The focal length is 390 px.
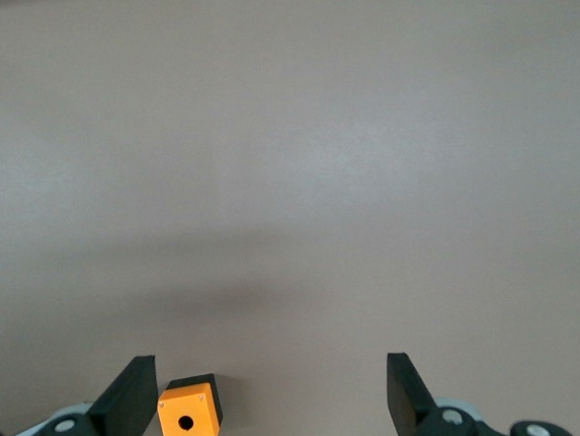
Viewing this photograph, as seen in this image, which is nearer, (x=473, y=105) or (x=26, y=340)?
(x=473, y=105)

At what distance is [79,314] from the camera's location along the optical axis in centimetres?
61.8

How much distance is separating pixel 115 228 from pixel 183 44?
0.30m

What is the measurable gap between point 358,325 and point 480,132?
350mm

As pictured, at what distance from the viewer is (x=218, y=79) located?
23.10 inches

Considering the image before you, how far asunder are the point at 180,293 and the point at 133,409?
0.50 meters

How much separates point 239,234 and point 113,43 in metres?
0.34

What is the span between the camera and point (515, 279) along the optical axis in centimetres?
60.0

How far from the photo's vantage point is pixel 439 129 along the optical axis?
585 millimetres

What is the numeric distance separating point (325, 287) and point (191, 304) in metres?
0.21

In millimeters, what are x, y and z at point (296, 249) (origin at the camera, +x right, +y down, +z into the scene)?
(9, 49, 603)

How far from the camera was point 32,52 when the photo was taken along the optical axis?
1.937 feet

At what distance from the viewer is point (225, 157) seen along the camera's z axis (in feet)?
1.95

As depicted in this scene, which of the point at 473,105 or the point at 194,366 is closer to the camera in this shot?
the point at 473,105

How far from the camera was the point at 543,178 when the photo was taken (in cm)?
58.7

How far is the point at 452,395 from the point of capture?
617mm

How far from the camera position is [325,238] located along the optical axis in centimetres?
60.1

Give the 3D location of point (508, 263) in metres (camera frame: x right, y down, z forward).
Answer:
(0.340, 0.070, 0.598)

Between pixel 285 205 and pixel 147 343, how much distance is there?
1.012 ft

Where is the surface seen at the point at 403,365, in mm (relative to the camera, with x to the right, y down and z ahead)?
(39, 51, 134)
